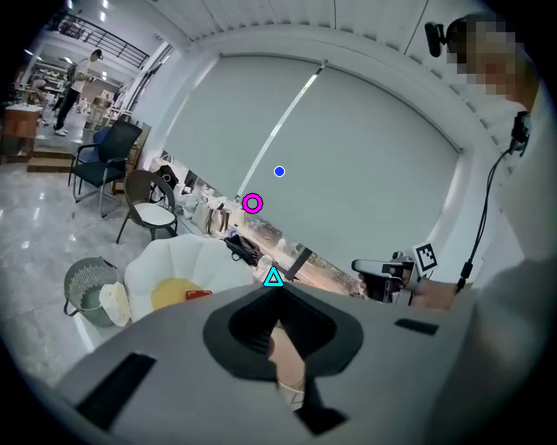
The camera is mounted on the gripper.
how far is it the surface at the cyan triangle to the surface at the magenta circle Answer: about 698mm
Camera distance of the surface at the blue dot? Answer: about 1080mm
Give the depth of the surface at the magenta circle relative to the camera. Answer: about 1166mm
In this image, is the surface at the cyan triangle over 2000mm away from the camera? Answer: no
